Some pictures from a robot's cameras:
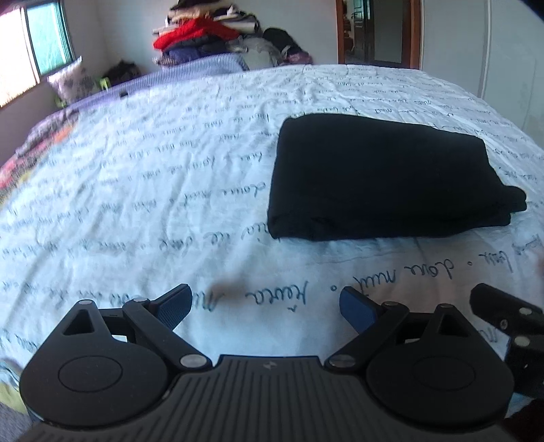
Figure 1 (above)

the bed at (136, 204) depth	10.7 inches
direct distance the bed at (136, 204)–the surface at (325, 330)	9.8 inches
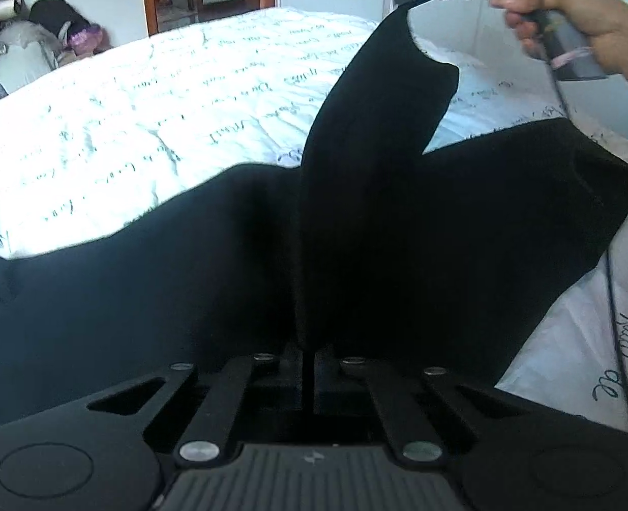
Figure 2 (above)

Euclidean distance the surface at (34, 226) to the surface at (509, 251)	13.1 inches
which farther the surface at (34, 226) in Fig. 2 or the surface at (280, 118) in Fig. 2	the surface at (280, 118) in Fig. 2
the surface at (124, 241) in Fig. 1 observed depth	9.0 inches
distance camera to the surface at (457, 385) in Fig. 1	1.6 inches
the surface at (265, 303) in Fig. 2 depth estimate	7.0 inches
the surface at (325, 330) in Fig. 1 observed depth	5.6 inches
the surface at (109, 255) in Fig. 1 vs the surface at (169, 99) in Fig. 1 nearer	the surface at (109, 255) in Fig. 1
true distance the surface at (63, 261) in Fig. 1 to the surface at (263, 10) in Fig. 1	106.4 inches
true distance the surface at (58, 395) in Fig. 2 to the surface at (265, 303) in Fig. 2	4.5 inches
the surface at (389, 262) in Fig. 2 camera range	7.6 inches
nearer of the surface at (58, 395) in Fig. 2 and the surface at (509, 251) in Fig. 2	the surface at (58, 395) in Fig. 2
